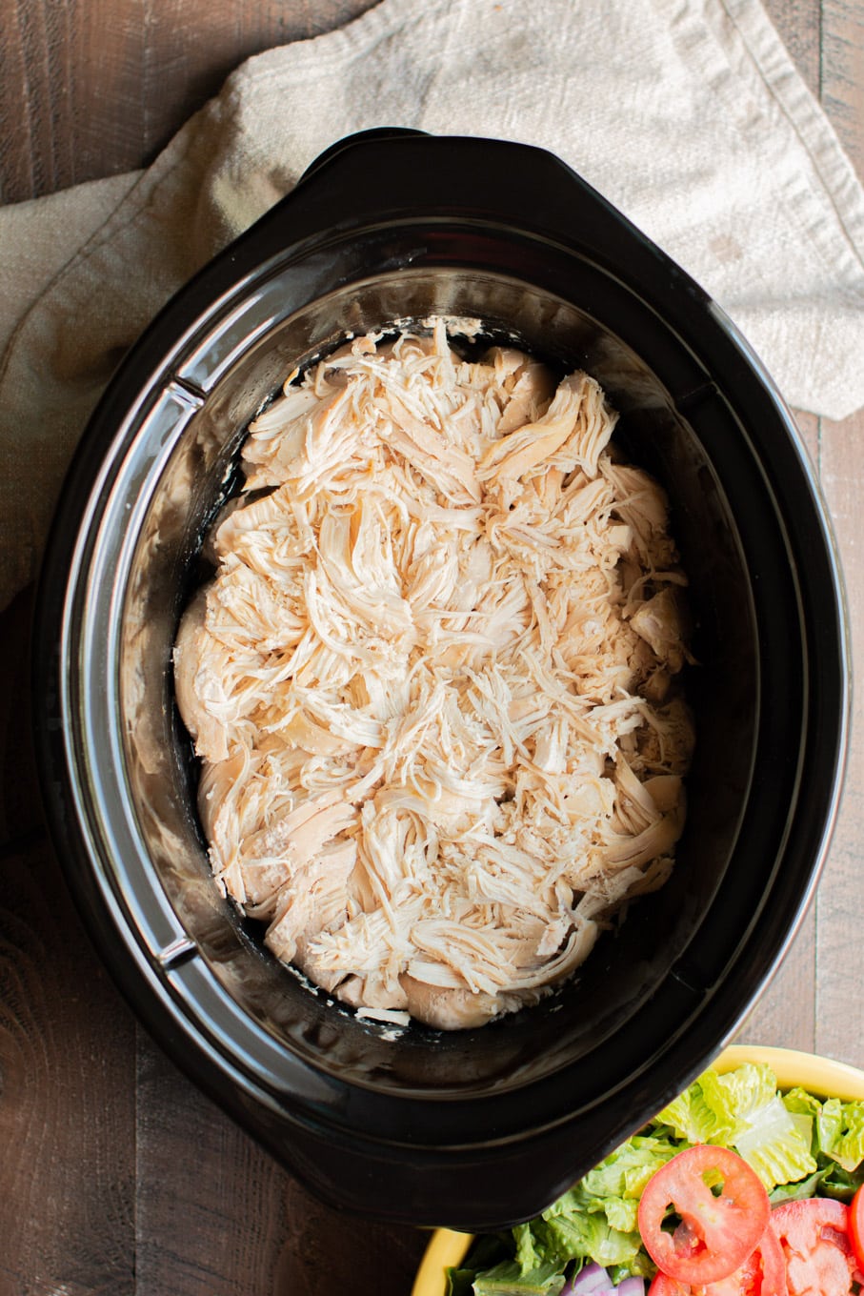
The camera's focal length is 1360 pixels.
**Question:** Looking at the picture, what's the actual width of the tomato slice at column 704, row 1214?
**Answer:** Approximately 4.9 centimetres.

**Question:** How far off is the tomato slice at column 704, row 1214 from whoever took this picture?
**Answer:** 52.7 centimetres or so.

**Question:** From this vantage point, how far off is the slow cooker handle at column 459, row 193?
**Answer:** 43.4 centimetres or so.

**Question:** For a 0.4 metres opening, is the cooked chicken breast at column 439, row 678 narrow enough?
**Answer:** Yes.

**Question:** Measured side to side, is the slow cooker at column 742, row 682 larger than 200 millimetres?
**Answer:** Yes.

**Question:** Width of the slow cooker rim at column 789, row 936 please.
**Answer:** I'd estimate 25.7 centimetres.

